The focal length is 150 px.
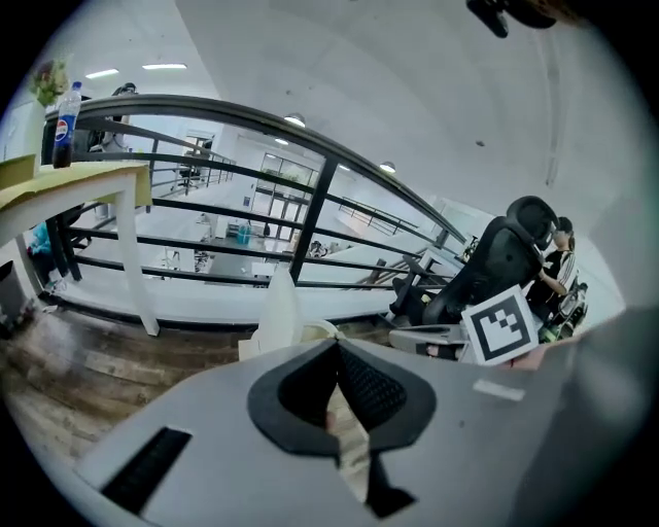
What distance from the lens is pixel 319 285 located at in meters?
1.01

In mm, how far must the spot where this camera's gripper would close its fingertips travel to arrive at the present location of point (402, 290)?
837

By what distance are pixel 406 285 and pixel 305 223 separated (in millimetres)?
636

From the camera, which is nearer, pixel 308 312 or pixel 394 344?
pixel 394 344

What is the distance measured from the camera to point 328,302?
3.715 ft

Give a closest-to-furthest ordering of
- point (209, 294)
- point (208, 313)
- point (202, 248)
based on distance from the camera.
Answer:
point (202, 248) → point (208, 313) → point (209, 294)

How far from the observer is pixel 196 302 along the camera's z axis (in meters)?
0.68

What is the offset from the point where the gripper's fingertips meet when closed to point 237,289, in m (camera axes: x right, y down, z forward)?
(-0.602, 0.122, 0.774)

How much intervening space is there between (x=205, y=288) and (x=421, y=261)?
1503 millimetres

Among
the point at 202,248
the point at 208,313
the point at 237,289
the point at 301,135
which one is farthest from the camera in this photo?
the point at 237,289

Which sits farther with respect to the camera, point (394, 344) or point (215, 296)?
point (215, 296)

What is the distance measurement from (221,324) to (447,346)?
2.975ft

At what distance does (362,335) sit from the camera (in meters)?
1.07

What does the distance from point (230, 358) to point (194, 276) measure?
0.44 m

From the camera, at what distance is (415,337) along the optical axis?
194 millimetres

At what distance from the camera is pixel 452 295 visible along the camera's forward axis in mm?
601

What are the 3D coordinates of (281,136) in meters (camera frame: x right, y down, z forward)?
(-0.196, -0.488, 0.494)

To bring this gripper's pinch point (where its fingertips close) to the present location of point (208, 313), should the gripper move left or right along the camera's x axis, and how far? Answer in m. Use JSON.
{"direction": "left", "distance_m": 0.649}

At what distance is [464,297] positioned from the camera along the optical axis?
59.6 centimetres

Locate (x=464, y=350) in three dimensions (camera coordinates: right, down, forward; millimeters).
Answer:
(148, 99, 129)

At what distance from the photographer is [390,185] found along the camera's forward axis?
801 millimetres

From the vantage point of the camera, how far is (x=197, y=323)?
0.61m

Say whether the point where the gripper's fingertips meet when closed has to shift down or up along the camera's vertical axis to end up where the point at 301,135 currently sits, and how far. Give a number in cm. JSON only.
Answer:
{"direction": "up", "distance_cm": 55.2}

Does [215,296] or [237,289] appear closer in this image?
[215,296]

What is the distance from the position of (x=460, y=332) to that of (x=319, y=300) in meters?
1.01

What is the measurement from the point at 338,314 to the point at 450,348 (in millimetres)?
953

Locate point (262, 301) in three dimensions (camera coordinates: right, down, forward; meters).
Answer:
(-0.429, 0.241, 0.895)
